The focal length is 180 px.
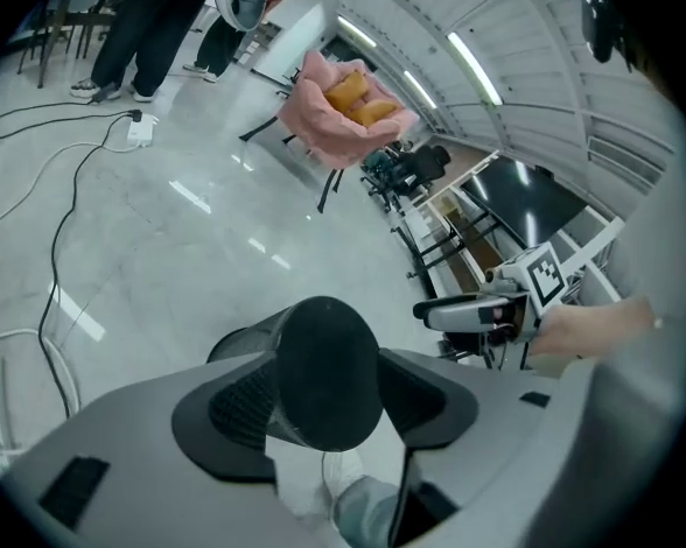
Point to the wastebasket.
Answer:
[326, 367]

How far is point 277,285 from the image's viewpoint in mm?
508

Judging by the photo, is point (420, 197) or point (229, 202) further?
point (420, 197)

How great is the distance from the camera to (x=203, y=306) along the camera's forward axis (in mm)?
323

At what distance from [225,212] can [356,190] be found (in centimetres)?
173.9

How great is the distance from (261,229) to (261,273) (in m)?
0.18

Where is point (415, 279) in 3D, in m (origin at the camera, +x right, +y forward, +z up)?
(0.790, 1.846, -0.059)

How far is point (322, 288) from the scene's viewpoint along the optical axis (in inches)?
25.84

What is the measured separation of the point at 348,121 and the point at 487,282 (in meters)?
0.86

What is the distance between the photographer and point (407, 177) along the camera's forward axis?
2.12m

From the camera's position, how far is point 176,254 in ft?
1.03

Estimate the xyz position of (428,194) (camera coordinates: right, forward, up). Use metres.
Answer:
(2.029, 3.714, 1.852)

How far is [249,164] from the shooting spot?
683 mm

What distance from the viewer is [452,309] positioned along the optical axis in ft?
0.57

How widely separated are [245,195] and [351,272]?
593 millimetres

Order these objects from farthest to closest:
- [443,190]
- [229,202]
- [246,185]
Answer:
[443,190] → [246,185] → [229,202]

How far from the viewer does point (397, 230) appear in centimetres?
205.7

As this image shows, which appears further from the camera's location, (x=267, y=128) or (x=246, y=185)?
(x=267, y=128)
